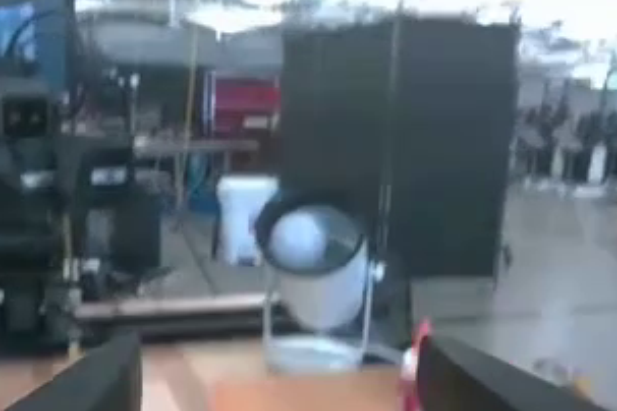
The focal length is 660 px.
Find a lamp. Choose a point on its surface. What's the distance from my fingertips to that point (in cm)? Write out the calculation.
Where the fingertips would meet: at (282, 358), depth ≈ 10.9 cm
Lamp: at (312, 243), depth ≈ 66.8 cm
Forward = object depth - fingertip depth = 66.8 - 10.9 = 55.9 cm
Right of the fingertips ≈ 8.5 cm
Down from the fingertips ≈ -2.1 cm
Total distance = √(forward² + right² + down²) = √(55.9² + 8.5² + (-2.1)²) = 56.6 cm
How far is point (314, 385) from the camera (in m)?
0.534
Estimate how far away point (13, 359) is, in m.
0.716
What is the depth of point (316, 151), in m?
4.191
